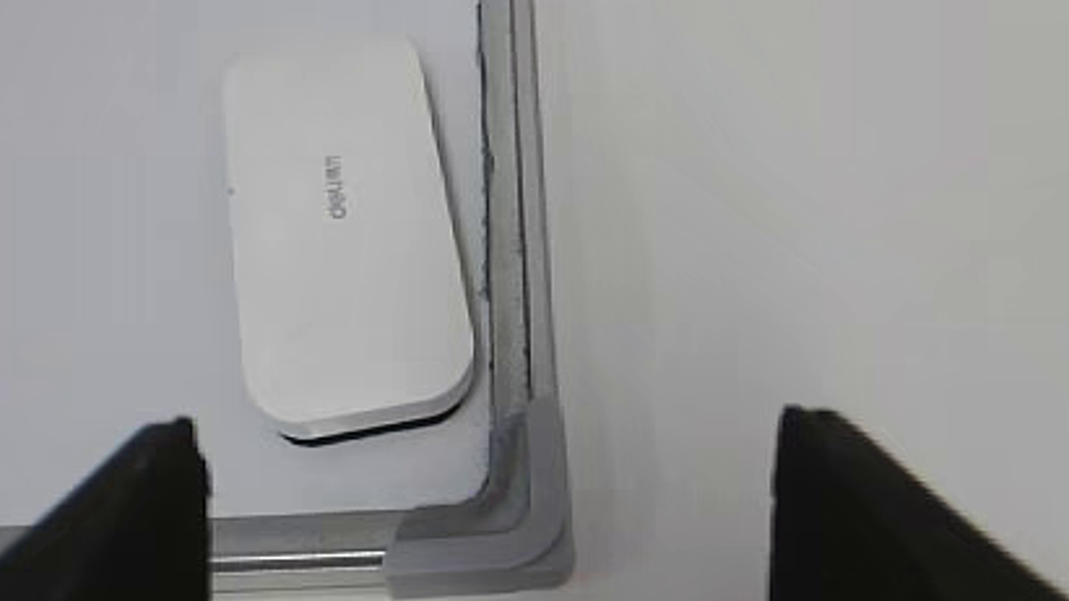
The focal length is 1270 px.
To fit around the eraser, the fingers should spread 64 millimetres.
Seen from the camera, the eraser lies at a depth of 372 millimetres.
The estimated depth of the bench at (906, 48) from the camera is 419 millimetres.
